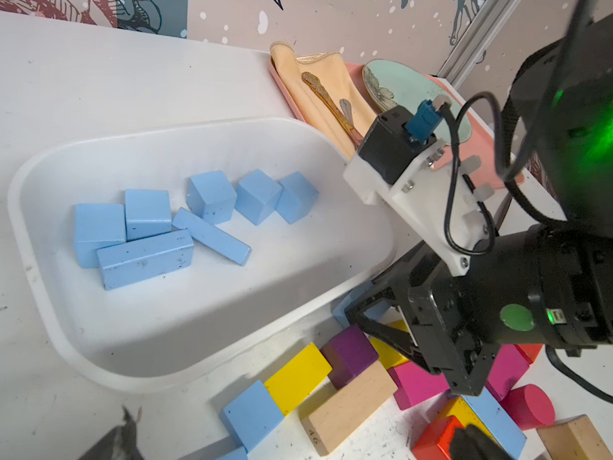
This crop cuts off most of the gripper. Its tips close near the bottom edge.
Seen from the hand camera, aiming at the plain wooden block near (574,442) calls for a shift down.
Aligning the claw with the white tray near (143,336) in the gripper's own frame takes 99 mm to the left and 62 mm down.
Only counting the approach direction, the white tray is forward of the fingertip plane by 113 mm.
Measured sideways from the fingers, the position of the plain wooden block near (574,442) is 226 mm to the right.
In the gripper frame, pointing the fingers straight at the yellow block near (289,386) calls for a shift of 2 mm to the left and 93 mm down.
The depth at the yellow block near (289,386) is 228 mm.
